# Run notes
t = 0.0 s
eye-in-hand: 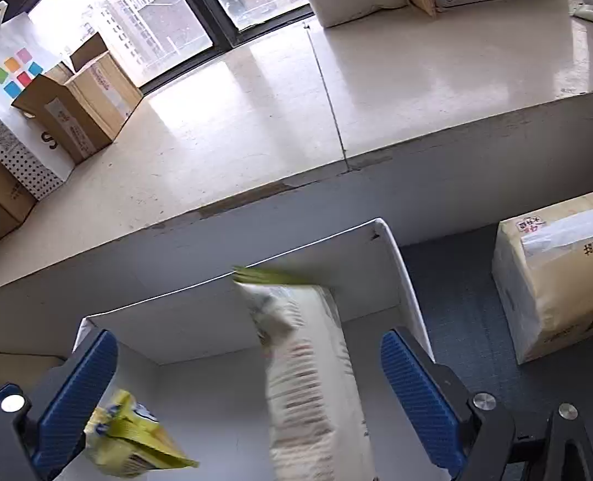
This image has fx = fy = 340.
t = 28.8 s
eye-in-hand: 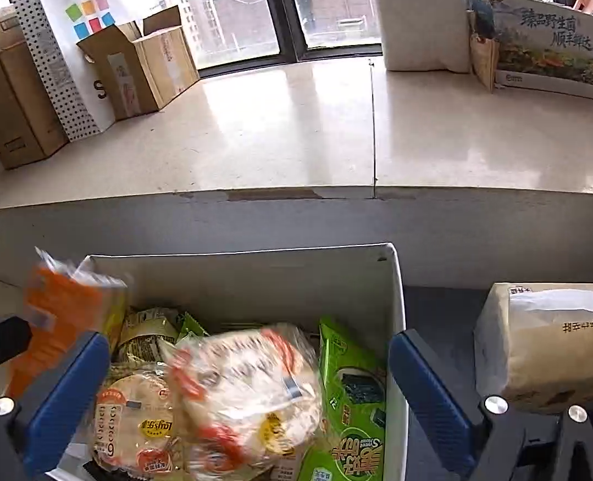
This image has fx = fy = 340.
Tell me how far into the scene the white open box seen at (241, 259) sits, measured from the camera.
approx. 26.3 centimeters

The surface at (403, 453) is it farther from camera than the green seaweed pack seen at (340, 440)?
no

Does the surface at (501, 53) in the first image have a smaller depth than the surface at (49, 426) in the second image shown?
no

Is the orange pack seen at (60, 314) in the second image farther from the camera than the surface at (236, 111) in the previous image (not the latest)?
no

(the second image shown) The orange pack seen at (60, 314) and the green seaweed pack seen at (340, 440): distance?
approx. 21.4 centimeters

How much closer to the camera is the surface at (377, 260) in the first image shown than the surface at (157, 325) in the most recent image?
4.8 centimeters

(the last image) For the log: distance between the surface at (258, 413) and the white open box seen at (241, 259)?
approx. 12.4 centimeters

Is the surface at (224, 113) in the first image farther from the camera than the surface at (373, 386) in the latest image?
yes

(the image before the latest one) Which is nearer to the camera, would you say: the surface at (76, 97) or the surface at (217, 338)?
the surface at (217, 338)

